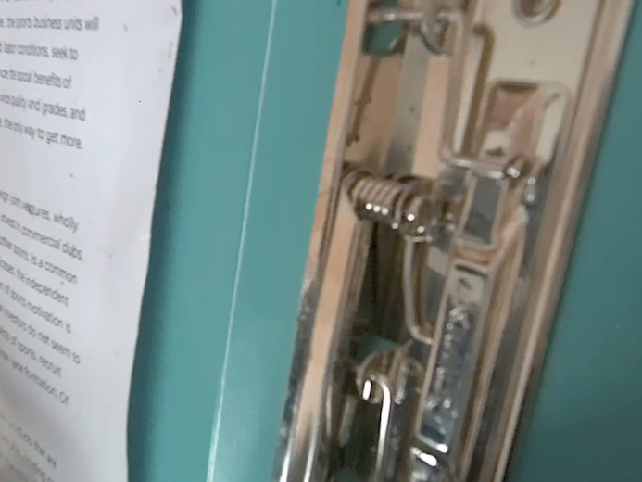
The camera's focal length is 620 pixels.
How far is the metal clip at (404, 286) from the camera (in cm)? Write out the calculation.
Actual size ~ 3.4 cm
Edges: (308, 262), (550, 323)
Size in the image = sqrt((550 - 308)**2 + (323 - 262)**2) = 250 px
Depth = focal length * actual size / size in the image = 620 * 3.4 / 250 = 8.4 cm
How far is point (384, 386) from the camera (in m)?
0.09
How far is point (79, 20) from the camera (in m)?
0.14
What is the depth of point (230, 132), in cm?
11.6
